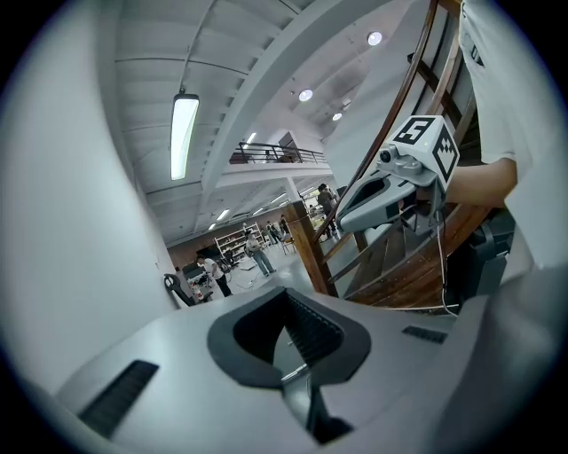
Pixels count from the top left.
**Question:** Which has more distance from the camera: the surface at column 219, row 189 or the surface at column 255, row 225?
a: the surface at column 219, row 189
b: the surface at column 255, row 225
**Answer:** b

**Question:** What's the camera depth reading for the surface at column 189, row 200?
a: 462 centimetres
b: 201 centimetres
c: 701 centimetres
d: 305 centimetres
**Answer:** d

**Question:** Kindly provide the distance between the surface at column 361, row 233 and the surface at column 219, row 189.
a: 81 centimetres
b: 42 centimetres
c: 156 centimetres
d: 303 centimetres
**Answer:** d

